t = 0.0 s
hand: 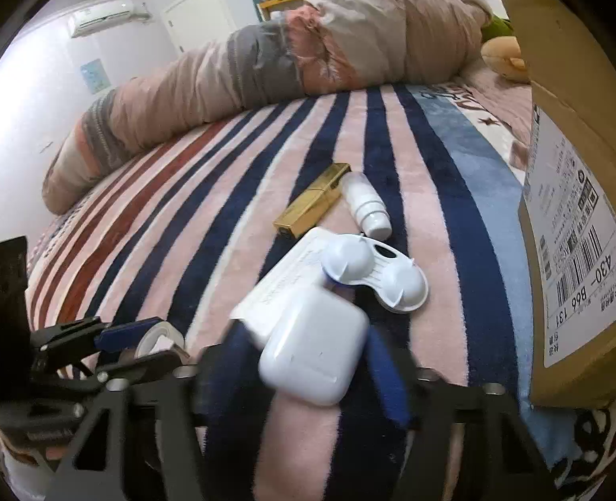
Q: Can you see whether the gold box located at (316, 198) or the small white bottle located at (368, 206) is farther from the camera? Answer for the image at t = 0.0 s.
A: The gold box.
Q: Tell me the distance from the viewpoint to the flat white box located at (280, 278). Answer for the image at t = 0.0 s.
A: 138 millimeters.
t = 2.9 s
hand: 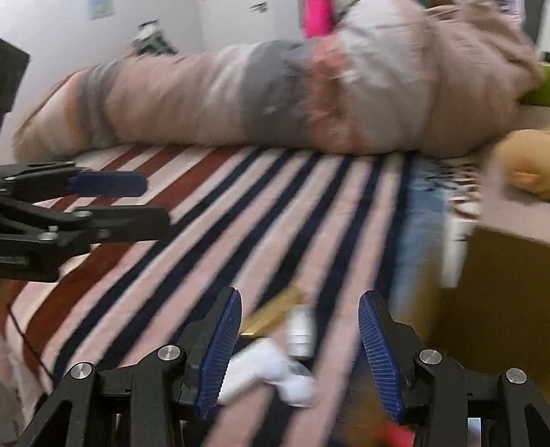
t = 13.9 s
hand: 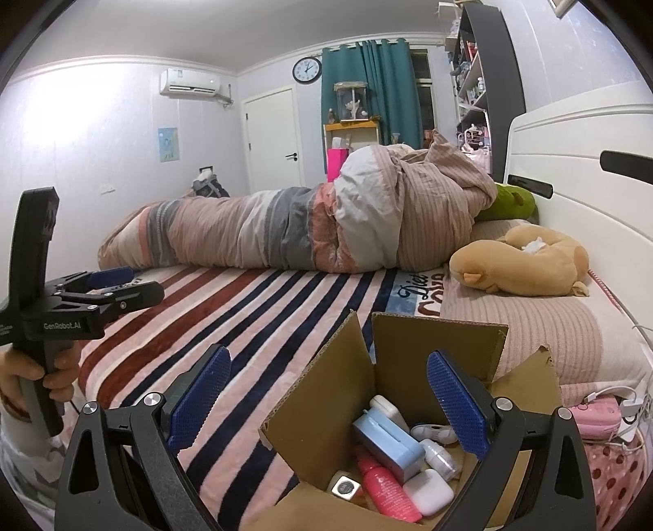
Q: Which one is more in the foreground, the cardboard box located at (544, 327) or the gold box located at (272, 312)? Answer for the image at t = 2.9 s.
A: The cardboard box.
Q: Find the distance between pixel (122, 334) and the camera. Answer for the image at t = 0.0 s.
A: 132 millimeters.
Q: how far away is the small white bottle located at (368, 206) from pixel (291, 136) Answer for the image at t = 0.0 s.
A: 227 millimeters.
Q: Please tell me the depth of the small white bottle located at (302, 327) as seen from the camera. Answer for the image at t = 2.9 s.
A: 309 millimeters.
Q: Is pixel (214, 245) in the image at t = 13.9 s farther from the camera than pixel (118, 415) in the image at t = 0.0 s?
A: Yes.
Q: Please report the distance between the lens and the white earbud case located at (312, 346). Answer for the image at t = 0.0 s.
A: 99 millimeters.
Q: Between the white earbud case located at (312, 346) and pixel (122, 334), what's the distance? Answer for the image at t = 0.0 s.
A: 142 millimeters.
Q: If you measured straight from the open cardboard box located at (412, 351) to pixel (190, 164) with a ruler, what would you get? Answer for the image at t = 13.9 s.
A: 3174 millimeters.
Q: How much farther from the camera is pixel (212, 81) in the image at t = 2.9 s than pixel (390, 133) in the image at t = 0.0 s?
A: 371 millimeters.
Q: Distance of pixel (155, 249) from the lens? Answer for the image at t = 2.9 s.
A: 459 millimeters.
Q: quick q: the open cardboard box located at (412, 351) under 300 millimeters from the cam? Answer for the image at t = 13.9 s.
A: Yes.
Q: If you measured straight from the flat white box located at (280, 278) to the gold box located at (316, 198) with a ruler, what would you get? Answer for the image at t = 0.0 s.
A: 77 millimeters.
